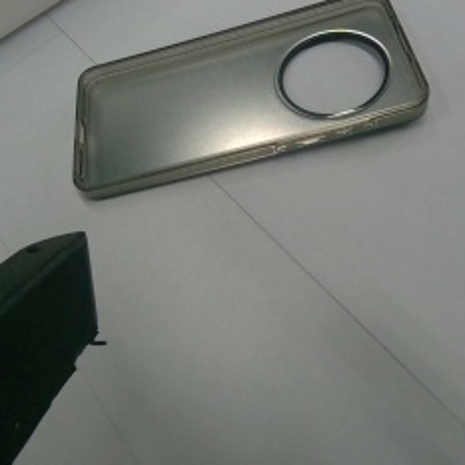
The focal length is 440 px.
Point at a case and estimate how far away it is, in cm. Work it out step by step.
Location: (244, 92)
Edges: (75, 139), (411, 49)
Size in pixels = sqrt((411 - 75)**2 + (139 - 49)**2) = 348 px
Real size ~ 17.2 cm
Distance = focal length * real size / size in pixels = 440 * 17.2 / 348 = 21.7 cm
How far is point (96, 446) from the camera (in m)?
0.16
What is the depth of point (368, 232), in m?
0.18
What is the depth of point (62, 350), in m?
0.08
